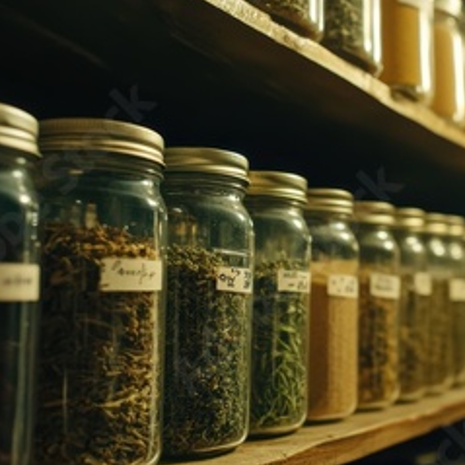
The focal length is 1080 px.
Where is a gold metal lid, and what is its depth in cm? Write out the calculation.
Location: (102, 139)
Edge pixels: (39, 131), (164, 144)
Apparent size = √((164 - 39)² + (144 - 131)²) = 126 px
Physical size ≈ 7.2 cm
Distance from the camera = focal length · physical size / apparent size = 1080 · 7.2 / 126 = 61.7 cm
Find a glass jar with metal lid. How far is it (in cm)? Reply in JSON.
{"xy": [98, 302], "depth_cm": 60.2}
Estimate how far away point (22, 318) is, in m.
0.538
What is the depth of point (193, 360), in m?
0.680
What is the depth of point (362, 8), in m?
0.852
